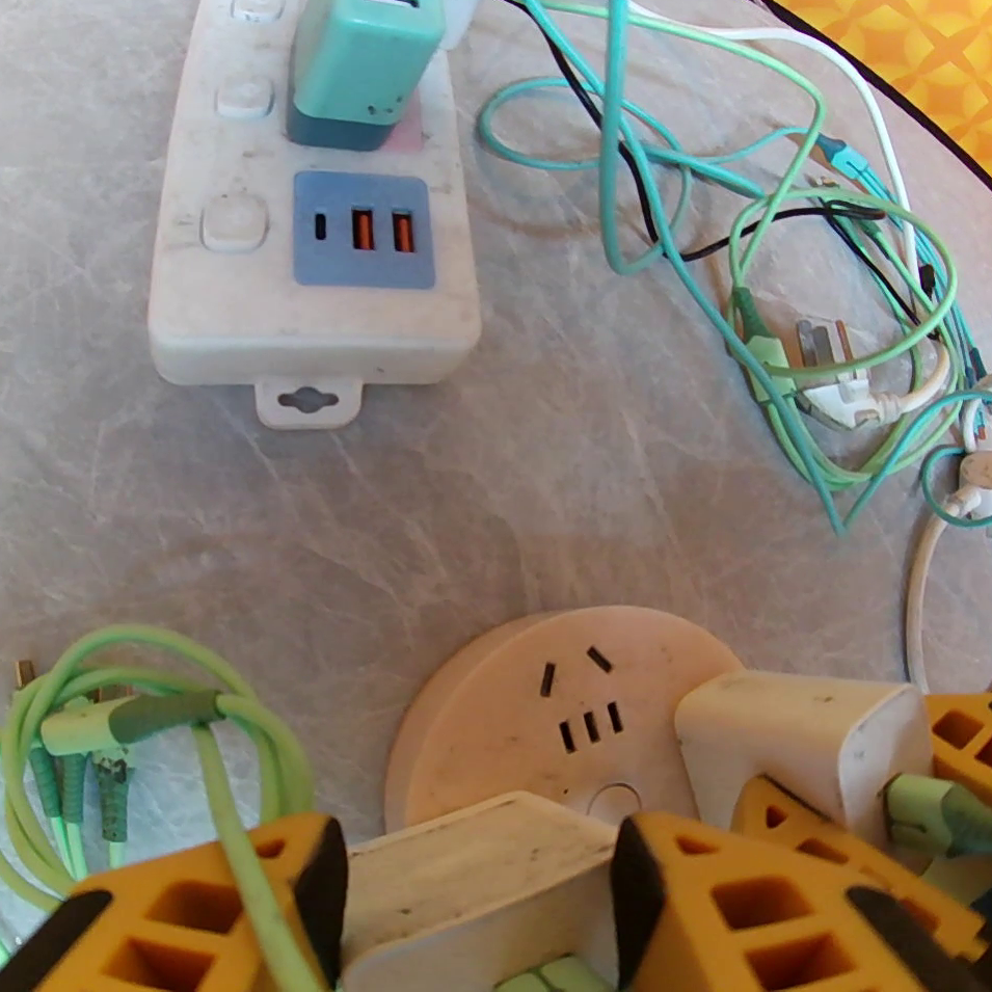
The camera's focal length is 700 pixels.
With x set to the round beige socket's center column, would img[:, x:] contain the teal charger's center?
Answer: No.
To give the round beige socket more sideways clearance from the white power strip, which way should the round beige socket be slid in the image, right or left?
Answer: Right.
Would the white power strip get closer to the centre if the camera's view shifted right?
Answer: No.
